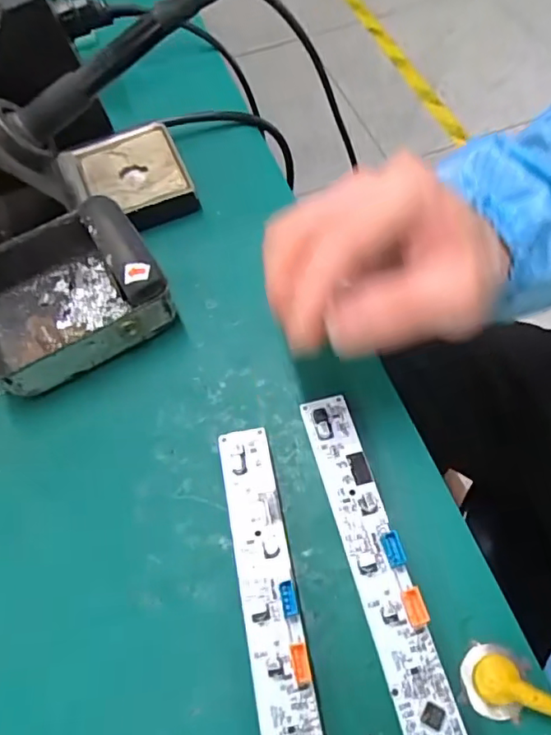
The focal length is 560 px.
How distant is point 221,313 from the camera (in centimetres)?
30.3

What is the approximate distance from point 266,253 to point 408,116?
53.41 inches

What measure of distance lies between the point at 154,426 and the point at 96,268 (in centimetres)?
10.7

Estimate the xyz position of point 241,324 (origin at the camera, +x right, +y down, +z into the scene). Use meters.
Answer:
(-0.018, -0.022, 0.298)

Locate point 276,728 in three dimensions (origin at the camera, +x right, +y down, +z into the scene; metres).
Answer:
(0.001, 0.128, 0.195)

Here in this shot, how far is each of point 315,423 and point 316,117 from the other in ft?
3.88

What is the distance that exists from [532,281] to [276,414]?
0.446 ft

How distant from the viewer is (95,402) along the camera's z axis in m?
0.28

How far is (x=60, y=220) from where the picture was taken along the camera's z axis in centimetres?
30.8

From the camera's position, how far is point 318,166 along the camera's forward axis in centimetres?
139.9

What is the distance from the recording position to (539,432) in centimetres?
47.9

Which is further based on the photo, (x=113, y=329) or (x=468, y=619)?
(x=113, y=329)

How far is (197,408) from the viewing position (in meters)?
0.28

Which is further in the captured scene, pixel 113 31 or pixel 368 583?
pixel 113 31

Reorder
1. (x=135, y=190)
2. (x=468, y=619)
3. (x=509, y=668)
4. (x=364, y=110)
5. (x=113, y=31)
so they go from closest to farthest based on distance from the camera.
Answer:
(x=509, y=668), (x=468, y=619), (x=135, y=190), (x=113, y=31), (x=364, y=110)

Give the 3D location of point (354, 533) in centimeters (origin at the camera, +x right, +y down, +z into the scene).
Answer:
(3.3, 6.8, 22.7)

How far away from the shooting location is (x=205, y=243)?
1.077 feet

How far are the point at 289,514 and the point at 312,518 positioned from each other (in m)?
0.01

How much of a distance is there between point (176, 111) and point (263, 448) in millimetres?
293

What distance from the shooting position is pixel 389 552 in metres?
0.22

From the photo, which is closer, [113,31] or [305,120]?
[113,31]

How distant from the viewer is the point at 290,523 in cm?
24.2

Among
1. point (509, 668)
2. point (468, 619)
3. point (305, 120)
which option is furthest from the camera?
point (305, 120)
